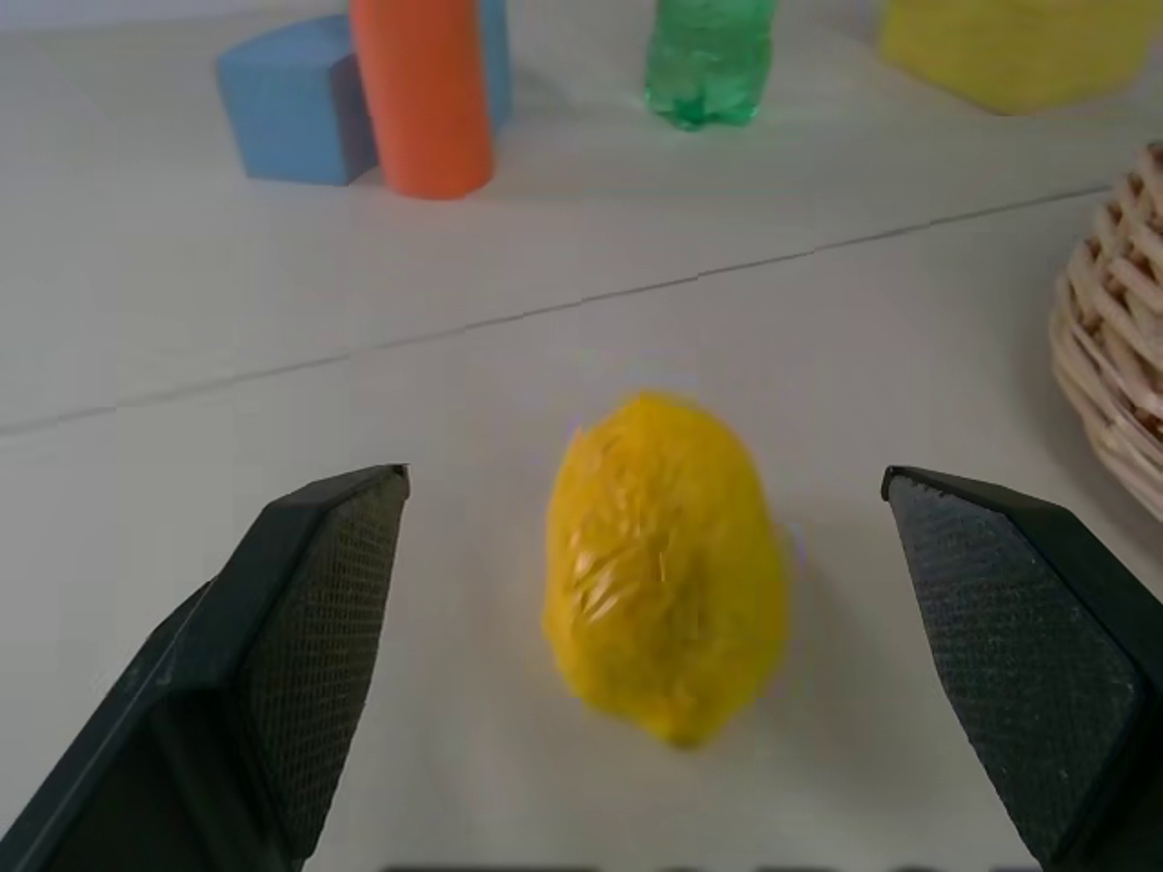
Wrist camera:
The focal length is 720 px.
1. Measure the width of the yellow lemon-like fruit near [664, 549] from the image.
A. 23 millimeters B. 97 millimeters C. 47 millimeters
C. 47 millimeters
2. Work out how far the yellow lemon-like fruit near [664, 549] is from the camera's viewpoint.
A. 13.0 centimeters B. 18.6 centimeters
A. 13.0 centimeters
